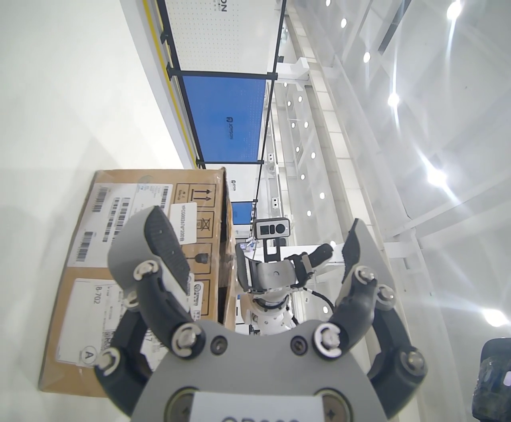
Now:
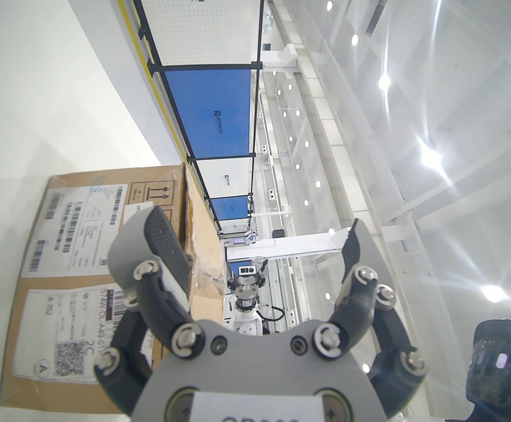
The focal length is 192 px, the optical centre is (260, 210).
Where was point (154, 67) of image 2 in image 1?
[172, 71]
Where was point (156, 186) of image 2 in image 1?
[199, 188]
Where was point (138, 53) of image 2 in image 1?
[159, 57]
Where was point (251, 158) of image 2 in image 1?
[259, 165]
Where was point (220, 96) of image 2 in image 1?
[234, 104]
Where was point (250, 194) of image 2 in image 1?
[255, 201]
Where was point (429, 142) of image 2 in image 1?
[435, 162]
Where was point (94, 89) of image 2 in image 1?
[137, 91]
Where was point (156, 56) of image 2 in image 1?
[175, 61]
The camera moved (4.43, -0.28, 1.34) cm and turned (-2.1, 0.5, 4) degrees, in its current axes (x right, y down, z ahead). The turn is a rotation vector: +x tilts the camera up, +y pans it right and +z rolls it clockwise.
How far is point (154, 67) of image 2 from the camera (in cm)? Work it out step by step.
Match in image 1: (172, 71)
Lens distortion: too large to triangulate
Depth ≈ 186.6 cm
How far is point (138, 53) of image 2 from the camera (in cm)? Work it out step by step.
Match in image 1: (159, 57)
Lens distortion: too large to triangulate
Depth ≈ 163.7 cm
